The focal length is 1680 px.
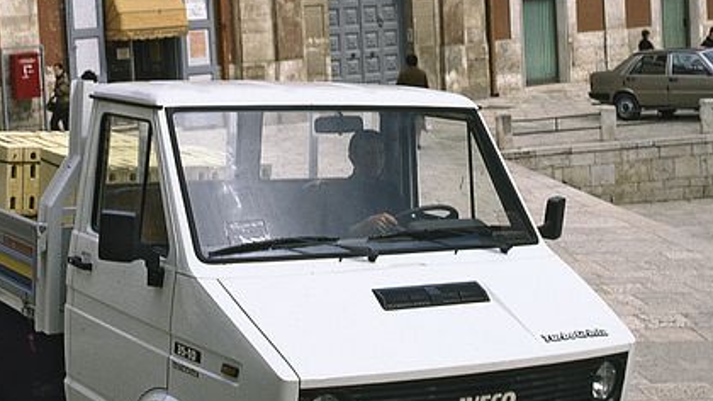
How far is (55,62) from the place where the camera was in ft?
100

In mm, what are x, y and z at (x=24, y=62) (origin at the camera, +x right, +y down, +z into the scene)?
(-5873, -2446, 29854)

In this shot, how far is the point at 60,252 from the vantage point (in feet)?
27.6

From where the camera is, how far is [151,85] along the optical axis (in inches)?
318

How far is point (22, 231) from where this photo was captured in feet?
28.8

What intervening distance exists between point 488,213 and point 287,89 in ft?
3.80

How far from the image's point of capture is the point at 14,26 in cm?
3006

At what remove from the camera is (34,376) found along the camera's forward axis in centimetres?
974

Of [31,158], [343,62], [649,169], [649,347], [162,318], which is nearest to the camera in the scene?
[162,318]

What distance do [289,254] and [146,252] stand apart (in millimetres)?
632

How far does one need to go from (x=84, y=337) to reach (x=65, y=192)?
2.45ft

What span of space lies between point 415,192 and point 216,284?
1280 millimetres

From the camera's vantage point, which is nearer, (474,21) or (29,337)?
(29,337)

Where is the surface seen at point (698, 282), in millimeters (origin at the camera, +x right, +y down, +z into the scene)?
(3285, 790, 16051)

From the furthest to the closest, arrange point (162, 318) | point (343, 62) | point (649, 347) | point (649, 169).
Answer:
point (343, 62), point (649, 169), point (649, 347), point (162, 318)

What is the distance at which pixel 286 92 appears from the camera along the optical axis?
26.5 feet

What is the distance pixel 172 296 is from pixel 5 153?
8.35 ft

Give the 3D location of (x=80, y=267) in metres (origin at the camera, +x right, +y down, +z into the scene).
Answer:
(-1.33, 0.32, 8.12)

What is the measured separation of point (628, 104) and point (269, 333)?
2538cm

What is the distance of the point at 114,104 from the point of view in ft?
26.5

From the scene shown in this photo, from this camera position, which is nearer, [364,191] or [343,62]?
[364,191]

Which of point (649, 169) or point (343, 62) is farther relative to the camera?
point (343, 62)

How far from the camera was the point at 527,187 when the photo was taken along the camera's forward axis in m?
23.2
